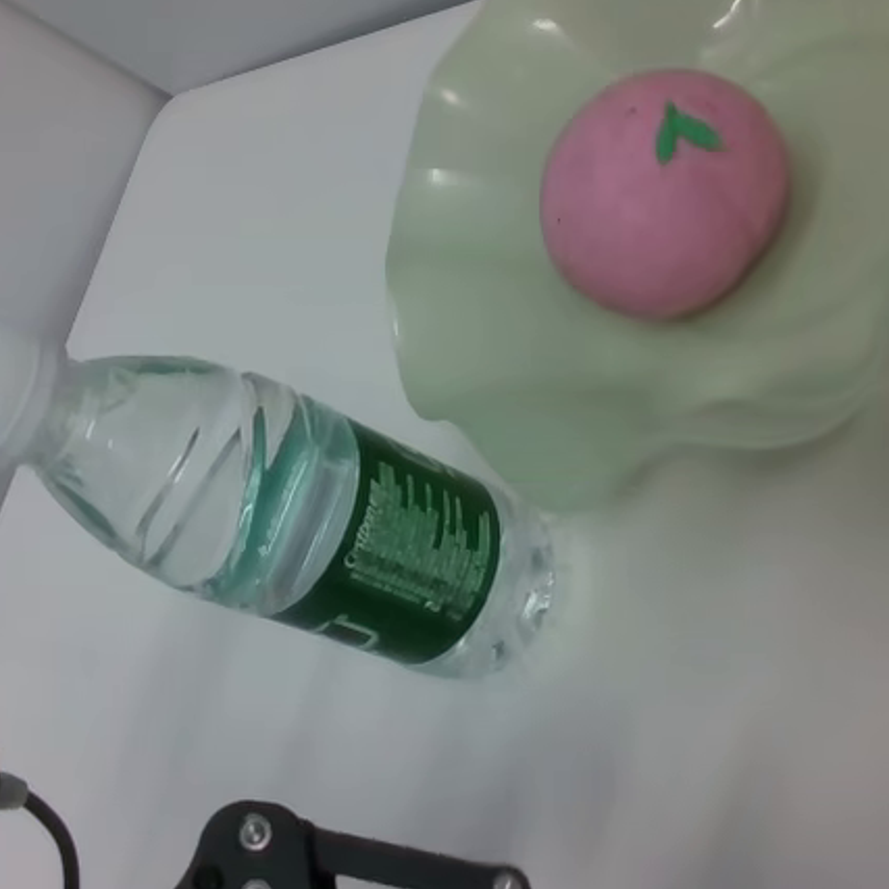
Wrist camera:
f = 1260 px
- Does the pink peach have a width below 150mm?
= Yes.
- Imagine sliding the pale green fruit plate at [540, 390] to where the pink peach at [663, 190] is: how far left/right, up/down and forward/back does it go, by the camera's axes? [mm] Count right and down and forward as positive.
= (27, -49, -35)
